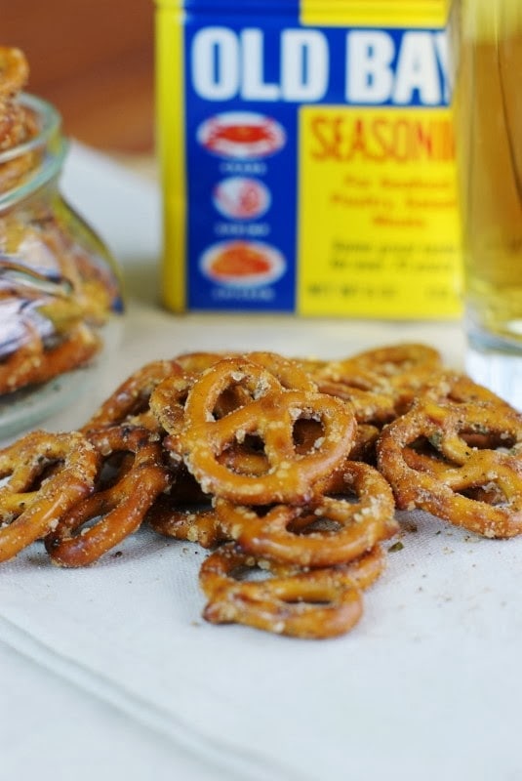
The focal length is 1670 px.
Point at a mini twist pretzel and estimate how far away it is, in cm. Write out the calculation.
Location: (287, 595)
Opposite edges: (203, 591), (361, 598)
Size in pixels = √((361 - 203)² + (598 - 591)²) = 158 px
Physical size ≈ 4.0 cm
Depth = focal length × physical size / size in pixels = 1670 × 4.0 / 158 = 42.3 cm
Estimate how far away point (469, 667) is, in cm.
41.4
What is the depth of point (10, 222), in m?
0.507
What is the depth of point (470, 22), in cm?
50.5
